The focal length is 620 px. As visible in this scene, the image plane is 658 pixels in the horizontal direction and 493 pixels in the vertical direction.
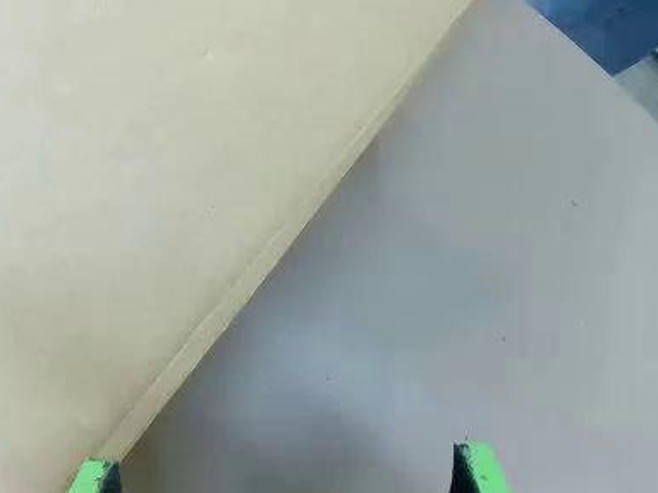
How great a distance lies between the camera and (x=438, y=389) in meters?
0.27

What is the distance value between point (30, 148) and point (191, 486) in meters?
0.16

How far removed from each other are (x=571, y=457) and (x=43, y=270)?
0.25m

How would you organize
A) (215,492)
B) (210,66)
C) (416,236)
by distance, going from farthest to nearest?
(416,236), (215,492), (210,66)

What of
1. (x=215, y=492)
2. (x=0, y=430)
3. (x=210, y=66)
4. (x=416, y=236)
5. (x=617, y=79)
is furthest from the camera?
(x=617, y=79)

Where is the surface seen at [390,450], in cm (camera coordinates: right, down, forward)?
(2.8, 8.7, 25.6)

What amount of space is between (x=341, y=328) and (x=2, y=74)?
0.572 ft

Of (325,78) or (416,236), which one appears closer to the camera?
(325,78)

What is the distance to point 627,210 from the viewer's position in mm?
315

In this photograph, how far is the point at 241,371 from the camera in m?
0.25

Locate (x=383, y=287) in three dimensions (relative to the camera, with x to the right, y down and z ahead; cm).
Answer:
(2.4, 1.8, 27.1)

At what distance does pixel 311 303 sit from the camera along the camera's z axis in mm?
262

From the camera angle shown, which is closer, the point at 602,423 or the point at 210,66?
the point at 210,66

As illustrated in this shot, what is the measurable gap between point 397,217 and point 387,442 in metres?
0.10

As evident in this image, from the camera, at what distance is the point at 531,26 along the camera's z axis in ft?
1.07

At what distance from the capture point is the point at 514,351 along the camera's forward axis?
0.918ft

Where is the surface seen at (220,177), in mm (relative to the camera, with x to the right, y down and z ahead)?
(-27, -17, 154)

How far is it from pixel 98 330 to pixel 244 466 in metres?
0.12

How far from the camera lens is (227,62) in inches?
6.08

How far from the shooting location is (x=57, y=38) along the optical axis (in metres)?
0.14

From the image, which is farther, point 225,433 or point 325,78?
point 225,433

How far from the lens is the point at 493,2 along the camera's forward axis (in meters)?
0.32

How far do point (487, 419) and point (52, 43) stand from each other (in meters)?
0.23
